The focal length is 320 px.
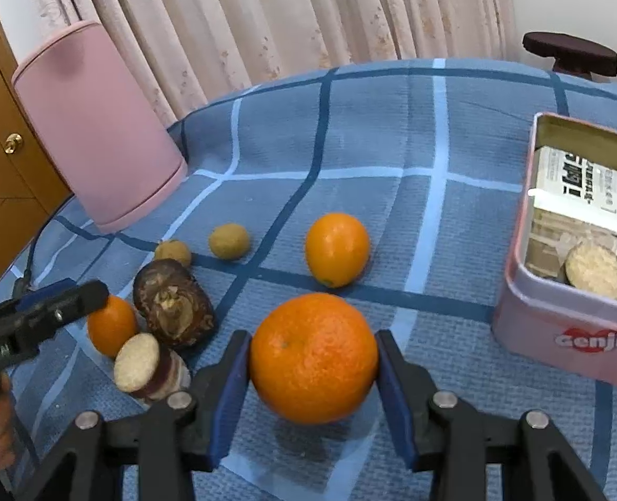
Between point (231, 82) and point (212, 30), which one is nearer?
point (212, 30)

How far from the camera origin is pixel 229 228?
21.0cm

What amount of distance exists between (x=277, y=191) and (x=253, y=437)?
7.47 inches

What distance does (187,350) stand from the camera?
0.559ft

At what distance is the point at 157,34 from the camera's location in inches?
27.54

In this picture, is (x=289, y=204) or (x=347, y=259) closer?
(x=347, y=259)

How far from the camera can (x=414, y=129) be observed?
236mm

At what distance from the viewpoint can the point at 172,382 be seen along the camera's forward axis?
13.5 centimetres

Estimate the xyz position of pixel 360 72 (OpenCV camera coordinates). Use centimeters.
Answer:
(4.7, -16.3, 26.1)

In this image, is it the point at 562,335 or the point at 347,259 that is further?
the point at 347,259

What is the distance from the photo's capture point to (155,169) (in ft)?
1.03

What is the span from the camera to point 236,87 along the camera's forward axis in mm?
906

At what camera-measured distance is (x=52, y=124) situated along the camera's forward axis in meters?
0.23

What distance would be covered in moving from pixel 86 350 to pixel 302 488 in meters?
0.18

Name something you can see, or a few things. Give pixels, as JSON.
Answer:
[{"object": "tin", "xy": [598, 345]}]

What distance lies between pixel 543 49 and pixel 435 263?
6.190 ft

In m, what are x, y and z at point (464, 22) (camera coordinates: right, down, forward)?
(0.868, -1.283, 1.314)

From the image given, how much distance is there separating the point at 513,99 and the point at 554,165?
0.212ft
